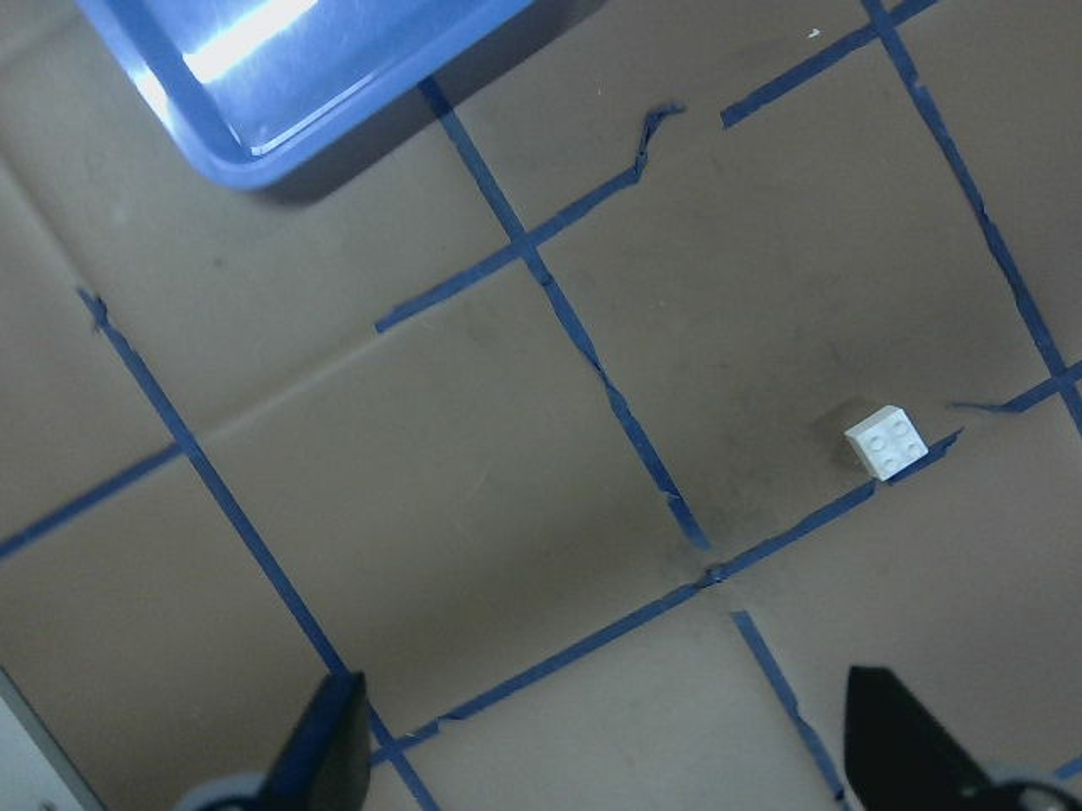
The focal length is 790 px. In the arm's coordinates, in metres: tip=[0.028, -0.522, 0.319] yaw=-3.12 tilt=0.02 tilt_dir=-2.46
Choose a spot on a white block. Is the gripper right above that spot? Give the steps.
White block: pixel (885, 440)
Going straight down, the gripper lands at: (560, 454)
Offset right in the picture: about 0.188 m
Offset up in the picture: about 0.008 m
Picture right, in the arm's axes = (cos(yaw), sin(yaw)) = (cos(-3.12), sin(-3.12)) = (-1.000, -0.022)
Picture up, in the arm's axes = (-sin(yaw), cos(yaw)) = (0.022, -1.000)
Move = offset right * picture right + offset up * picture up = 0.188 * (-1.000, -0.022) + 0.008 * (0.022, -1.000) = (-0.188, -0.012) m
Goal = tip + move = (0.028, -0.522) + (-0.188, -0.012) = (-0.160, -0.534) m
Length of the move = sqrt((-0.188)^2 + (-0.012)^2) = 0.188 m
Lined up (within 0.02 m)? 0.188 >= 0.02, so no
